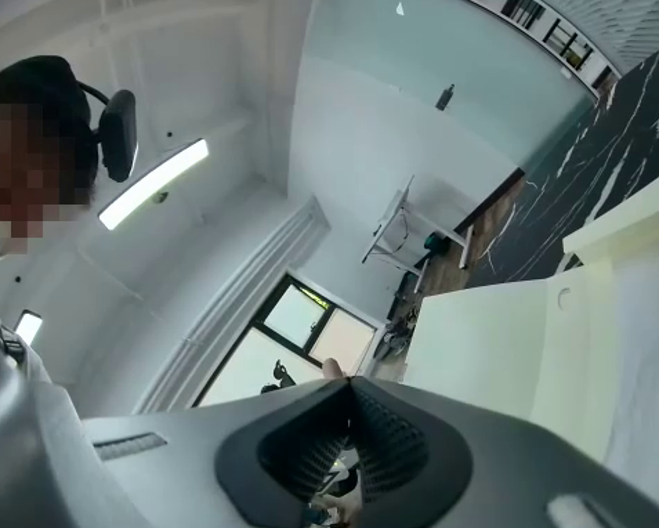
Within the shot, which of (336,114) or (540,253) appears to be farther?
(336,114)

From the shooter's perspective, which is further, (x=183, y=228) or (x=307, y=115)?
(x=183, y=228)

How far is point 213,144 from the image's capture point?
2.494m

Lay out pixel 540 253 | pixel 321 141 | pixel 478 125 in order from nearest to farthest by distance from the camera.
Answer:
1. pixel 540 253
2. pixel 478 125
3. pixel 321 141

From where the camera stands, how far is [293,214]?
2.963 metres

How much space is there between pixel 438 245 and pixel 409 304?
0.919m

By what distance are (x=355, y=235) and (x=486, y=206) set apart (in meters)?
1.996

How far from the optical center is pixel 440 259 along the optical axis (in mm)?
2530

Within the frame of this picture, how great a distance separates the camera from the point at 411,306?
105.44 inches

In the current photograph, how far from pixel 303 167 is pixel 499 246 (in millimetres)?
2954

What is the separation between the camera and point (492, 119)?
1.191 meters

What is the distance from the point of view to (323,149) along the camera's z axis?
8.091ft

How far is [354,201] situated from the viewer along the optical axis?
2.842 meters

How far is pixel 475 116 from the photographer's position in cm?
125.1

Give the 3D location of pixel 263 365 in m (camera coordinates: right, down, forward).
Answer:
(-0.971, 1.433, 2.751)

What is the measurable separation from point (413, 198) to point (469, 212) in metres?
0.656

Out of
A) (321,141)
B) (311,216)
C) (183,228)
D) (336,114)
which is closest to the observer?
(336,114)

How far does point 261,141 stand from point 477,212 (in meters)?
3.095

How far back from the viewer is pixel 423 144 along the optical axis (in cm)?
175.9

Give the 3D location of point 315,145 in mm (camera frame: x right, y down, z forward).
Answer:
(-196, -1496, 2483)

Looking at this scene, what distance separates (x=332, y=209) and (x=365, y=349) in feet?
7.310

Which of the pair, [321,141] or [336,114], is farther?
[321,141]

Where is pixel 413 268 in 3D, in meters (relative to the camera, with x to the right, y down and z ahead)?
(1.198, 0.061, 2.818)
